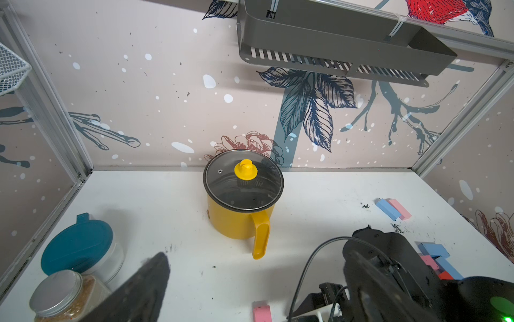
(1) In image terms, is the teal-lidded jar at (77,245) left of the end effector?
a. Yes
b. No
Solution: a. Yes
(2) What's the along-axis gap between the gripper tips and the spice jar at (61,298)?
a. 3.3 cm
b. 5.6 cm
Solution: b. 5.6 cm
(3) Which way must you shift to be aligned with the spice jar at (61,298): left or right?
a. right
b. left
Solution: b. left
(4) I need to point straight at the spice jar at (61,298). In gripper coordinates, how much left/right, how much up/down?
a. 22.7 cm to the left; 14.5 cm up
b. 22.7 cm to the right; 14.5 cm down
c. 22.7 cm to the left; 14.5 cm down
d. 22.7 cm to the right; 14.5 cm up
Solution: c. 22.7 cm to the left; 14.5 cm down
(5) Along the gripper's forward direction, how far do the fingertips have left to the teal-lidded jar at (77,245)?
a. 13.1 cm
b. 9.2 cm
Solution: a. 13.1 cm
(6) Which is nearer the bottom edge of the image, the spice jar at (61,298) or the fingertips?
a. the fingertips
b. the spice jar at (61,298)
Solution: b. the spice jar at (61,298)
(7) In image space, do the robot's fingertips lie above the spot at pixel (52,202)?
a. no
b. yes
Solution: a. no
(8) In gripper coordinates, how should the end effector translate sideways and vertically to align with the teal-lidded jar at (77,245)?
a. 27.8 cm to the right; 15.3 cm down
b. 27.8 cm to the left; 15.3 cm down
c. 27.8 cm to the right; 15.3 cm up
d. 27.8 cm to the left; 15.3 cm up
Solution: b. 27.8 cm to the left; 15.3 cm down
